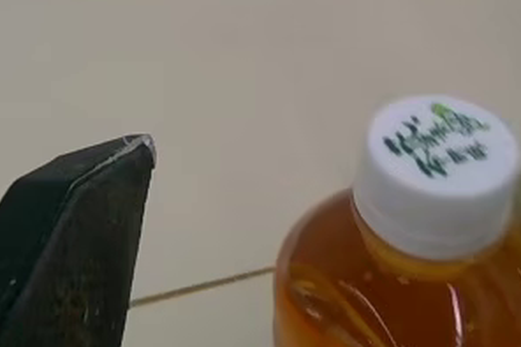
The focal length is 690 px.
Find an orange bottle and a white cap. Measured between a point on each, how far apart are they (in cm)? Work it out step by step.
Orange bottle: pixel (412, 323), depth ≈ 13.2 cm
White cap: pixel (435, 178), depth ≈ 12.0 cm
Difference across the image ≈ 2.9 cm
Depth difference = 13.2 − 12.0 = 1.2 cm
Straight-line distance = √(difference across the image² + depth difference²) = √(2.9² + 1.2²) = 3.1 cm
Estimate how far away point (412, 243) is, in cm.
12.6
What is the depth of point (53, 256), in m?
0.07
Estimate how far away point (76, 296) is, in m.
0.07
